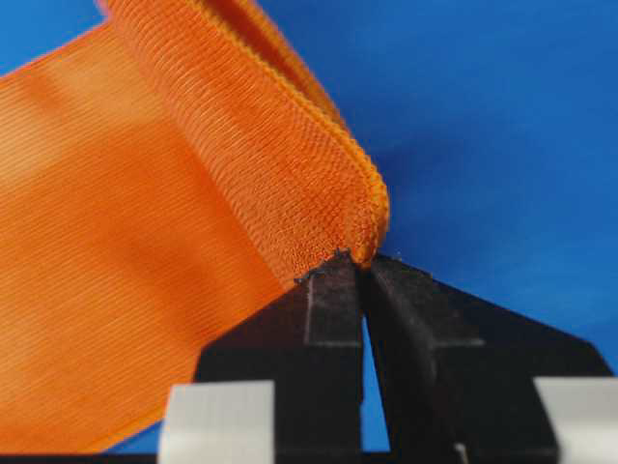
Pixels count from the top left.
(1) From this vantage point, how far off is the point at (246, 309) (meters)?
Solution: 0.216 meters
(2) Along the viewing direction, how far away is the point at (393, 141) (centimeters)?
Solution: 23.8 centimeters
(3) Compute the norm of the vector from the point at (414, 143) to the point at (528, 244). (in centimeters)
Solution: 5.7 centimeters
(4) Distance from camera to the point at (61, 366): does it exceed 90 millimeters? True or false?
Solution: true
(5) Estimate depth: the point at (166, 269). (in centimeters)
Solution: 21.6 centimeters
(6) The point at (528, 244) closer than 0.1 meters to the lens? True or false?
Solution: false
